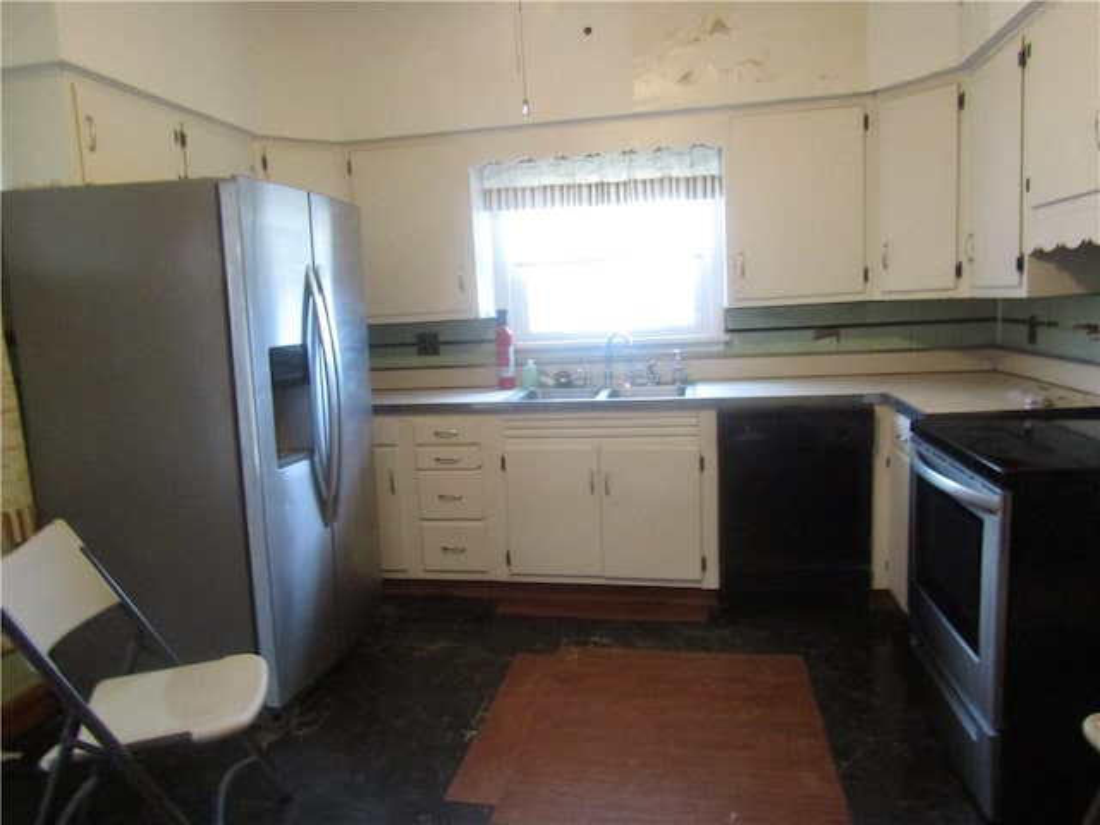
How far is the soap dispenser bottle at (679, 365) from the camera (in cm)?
342.4
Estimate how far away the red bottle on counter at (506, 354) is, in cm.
351.8
